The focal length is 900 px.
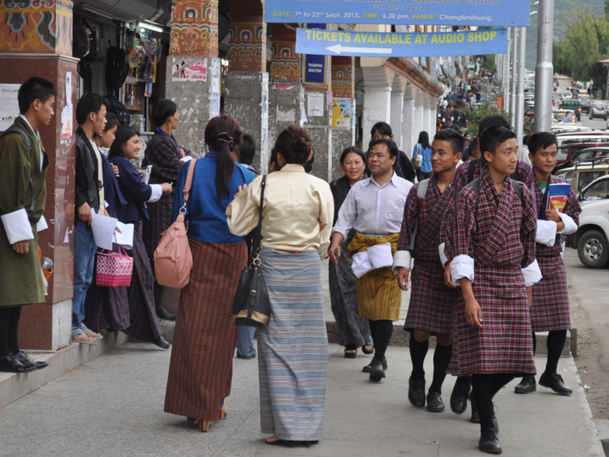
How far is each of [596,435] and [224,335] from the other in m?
2.36

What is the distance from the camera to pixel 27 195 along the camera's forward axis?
222 inches

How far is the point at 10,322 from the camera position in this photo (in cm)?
576

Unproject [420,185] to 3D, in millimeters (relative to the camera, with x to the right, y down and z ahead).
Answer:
(782, -292, 6046)

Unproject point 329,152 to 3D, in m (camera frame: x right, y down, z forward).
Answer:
(0.49, -1.50, 17.82)

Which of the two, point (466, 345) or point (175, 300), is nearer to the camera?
point (466, 345)

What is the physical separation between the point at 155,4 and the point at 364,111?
11562 mm

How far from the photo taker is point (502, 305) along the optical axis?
16.1ft

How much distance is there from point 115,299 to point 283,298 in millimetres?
2452

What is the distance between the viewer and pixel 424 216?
5.87 meters

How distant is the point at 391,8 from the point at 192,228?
589cm

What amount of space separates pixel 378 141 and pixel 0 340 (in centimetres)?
296

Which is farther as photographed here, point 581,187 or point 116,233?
point 581,187

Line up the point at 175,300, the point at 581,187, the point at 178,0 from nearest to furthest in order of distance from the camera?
the point at 175,300, the point at 178,0, the point at 581,187

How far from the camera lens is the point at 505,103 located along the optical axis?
55.6m

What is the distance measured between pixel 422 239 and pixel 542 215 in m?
0.93

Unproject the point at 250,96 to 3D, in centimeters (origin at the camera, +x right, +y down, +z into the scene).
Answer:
(-77, -188, 1280)

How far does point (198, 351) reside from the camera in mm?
5211

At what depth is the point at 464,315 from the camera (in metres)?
4.98

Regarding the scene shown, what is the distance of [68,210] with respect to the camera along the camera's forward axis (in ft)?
21.3

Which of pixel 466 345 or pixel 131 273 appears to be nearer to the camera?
pixel 466 345

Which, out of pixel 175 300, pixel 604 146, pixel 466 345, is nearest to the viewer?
pixel 466 345

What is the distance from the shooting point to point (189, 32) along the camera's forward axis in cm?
1026
